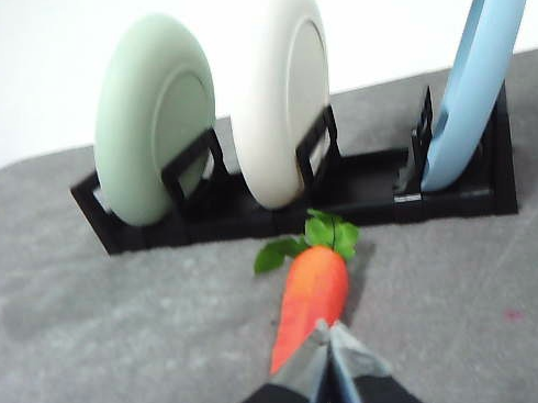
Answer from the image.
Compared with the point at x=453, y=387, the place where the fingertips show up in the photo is higher.
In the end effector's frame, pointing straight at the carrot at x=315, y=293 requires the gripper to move down.
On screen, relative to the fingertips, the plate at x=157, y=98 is higher.
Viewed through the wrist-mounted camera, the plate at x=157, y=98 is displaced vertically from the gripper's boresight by 3.5 centimeters up.
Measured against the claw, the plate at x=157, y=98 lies left.
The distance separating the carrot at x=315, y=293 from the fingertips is 18.0 centimeters.
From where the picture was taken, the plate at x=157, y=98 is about 41.3 centimeters away.
